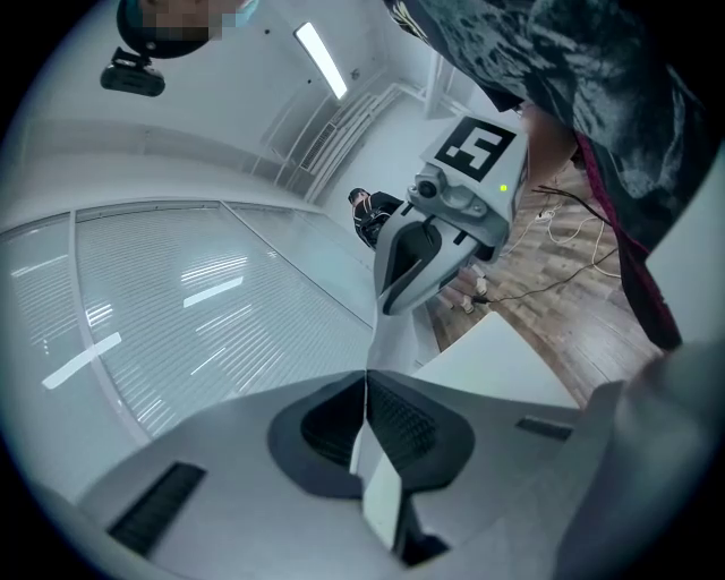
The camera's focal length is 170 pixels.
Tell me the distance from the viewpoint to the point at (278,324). 24.7 in
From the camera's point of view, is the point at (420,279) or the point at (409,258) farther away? The point at (409,258)
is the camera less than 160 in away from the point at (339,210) Yes
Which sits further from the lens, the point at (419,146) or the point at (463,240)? The point at (419,146)
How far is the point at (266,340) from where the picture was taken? 21.6 in
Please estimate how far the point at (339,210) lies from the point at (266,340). 97.1 in
